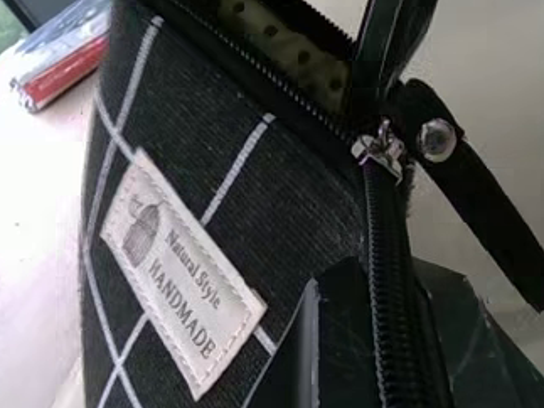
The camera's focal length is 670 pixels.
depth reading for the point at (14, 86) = 59 cm
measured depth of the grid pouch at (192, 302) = 14 cm
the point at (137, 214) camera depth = 16 cm
